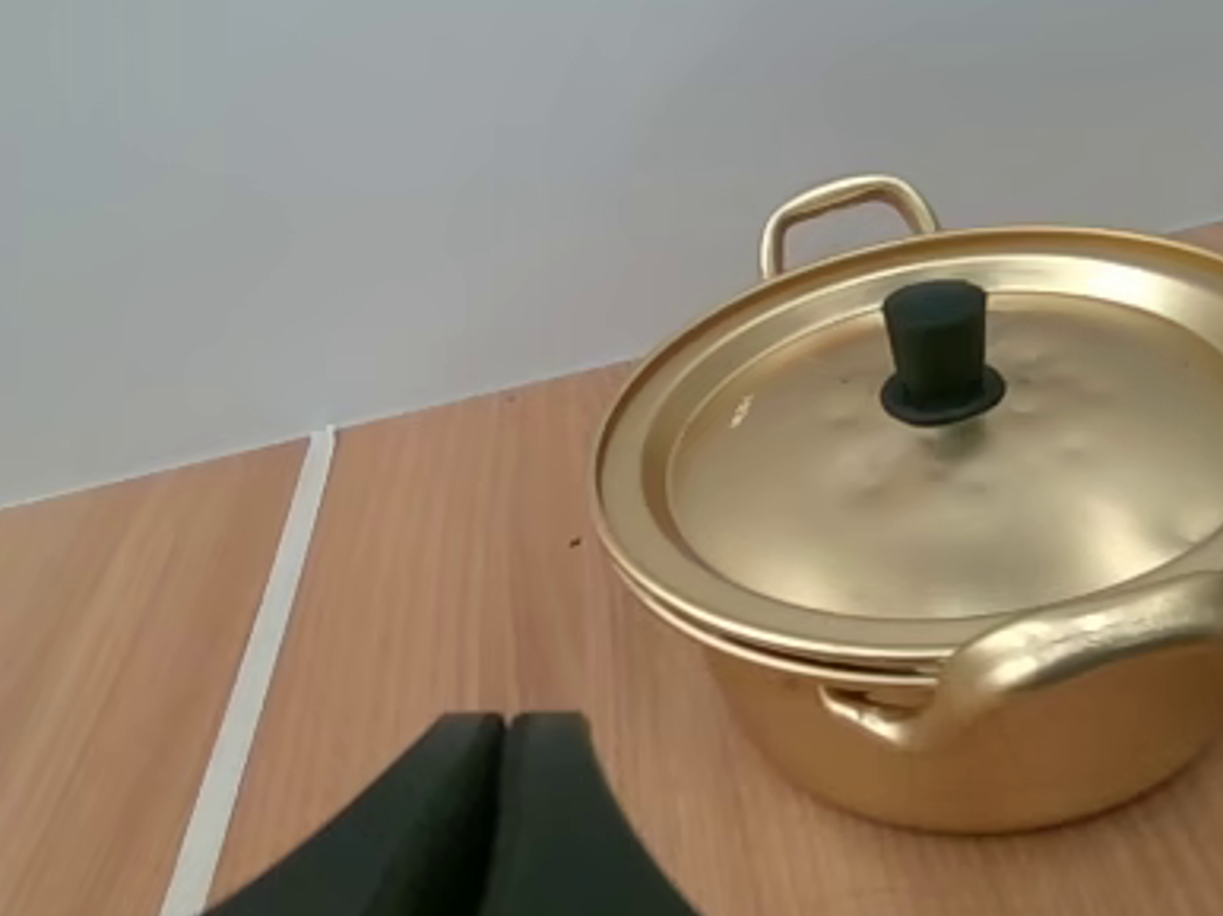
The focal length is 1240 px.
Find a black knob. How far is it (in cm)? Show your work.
Position in the image: (936, 321)
Edge pixels: (922, 282), (948, 422)
Apparent size = sqrt((948 - 922)^2 + (422 - 282)^2) = 142 px
Physical size: about 3.1 cm
Distance = focal length * physical size / apparent size = 1240 * 3.1 / 142 = 27.1 cm
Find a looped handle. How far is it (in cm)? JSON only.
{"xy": [866, 188], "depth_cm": 35.4}
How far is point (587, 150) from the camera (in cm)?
45.4
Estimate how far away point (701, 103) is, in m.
0.45
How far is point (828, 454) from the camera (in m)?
0.27
